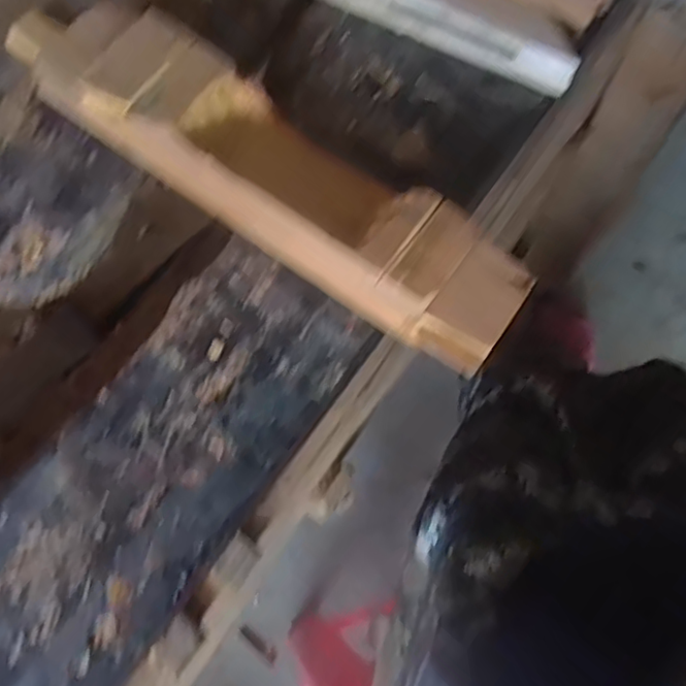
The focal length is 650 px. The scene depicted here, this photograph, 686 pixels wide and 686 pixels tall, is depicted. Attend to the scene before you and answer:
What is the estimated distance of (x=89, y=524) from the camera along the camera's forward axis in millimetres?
421

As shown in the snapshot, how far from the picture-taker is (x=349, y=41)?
55.7 cm

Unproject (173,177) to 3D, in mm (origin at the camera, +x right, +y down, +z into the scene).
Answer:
(-128, -125, 492)

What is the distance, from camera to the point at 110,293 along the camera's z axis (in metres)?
0.950

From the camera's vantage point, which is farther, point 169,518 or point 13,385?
point 13,385

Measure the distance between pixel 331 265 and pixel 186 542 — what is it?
207 millimetres

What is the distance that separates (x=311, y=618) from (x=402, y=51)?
0.833 m

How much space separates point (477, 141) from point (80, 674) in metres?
0.479

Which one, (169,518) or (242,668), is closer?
(169,518)

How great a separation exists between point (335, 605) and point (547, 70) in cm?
83.0

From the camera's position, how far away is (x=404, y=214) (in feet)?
1.461

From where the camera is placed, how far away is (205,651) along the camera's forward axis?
101.0cm

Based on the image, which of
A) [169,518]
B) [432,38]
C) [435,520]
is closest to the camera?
[169,518]

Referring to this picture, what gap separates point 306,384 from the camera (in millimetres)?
462

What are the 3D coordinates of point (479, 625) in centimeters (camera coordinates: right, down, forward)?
(8.6, 17.9, 41.4)

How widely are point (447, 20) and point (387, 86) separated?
2.93 inches

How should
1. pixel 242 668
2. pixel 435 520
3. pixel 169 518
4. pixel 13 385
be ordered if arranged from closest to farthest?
pixel 169 518, pixel 435 520, pixel 13 385, pixel 242 668

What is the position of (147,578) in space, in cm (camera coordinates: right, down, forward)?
(-12.3, 14.7, 40.8)

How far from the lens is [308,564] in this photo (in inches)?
41.32

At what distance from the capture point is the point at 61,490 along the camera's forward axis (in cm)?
42.8

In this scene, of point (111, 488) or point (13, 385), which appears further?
point (13, 385)

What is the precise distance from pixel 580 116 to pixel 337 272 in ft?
1.350

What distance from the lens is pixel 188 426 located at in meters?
0.447
